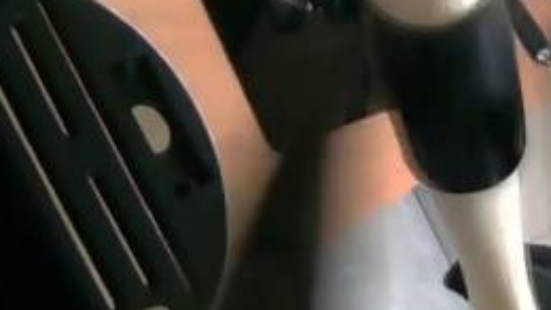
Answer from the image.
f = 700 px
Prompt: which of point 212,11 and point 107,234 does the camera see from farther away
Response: I think point 212,11.

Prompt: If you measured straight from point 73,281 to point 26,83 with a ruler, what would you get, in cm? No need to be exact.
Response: I get 6 cm.

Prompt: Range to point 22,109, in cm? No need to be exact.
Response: It's roughly 22 cm from the lens.

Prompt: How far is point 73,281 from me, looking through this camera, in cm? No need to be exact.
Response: Point 73,281 sits about 21 cm away.

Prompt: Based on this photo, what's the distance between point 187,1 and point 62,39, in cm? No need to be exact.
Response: It comes to 42 cm.

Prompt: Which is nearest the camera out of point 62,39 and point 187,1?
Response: The closer one is point 62,39.

